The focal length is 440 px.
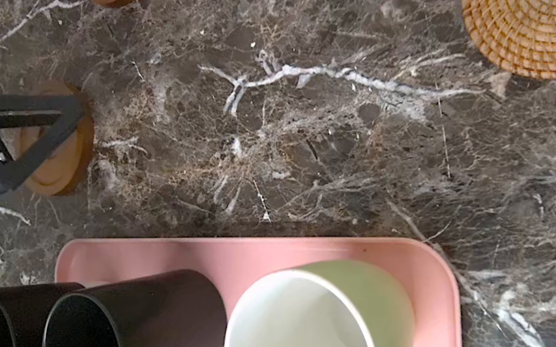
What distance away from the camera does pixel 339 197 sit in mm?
307

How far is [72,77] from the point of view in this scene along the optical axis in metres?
0.472

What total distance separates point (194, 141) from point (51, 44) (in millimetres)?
225

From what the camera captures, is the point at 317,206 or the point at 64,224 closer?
the point at 317,206

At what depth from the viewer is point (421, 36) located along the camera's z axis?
281 millimetres

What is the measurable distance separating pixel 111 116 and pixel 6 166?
127mm

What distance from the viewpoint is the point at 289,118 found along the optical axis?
33.2 cm

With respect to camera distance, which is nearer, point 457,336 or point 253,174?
point 457,336

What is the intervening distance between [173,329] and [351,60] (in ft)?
0.702

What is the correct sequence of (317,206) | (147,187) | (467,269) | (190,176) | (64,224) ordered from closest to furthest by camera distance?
(467,269)
(317,206)
(190,176)
(147,187)
(64,224)

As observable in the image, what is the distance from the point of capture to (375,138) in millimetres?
294

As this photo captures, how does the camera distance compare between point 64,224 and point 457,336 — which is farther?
point 64,224

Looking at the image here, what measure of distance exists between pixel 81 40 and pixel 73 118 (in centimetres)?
15.0

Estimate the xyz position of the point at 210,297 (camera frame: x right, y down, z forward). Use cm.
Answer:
(-5.0, 9.1, 34.6)

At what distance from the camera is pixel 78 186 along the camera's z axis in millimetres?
459

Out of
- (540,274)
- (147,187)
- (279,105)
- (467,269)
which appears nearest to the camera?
(540,274)

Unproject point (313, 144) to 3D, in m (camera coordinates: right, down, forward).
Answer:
(0.028, -0.019, 0.320)

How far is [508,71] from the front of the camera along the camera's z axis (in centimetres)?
25.2

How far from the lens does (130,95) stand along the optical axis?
1.397 feet

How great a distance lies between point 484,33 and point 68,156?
1.257ft

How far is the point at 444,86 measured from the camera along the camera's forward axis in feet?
0.890

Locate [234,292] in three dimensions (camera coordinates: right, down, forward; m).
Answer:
(-0.032, 0.088, 0.348)

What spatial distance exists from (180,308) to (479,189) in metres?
0.219
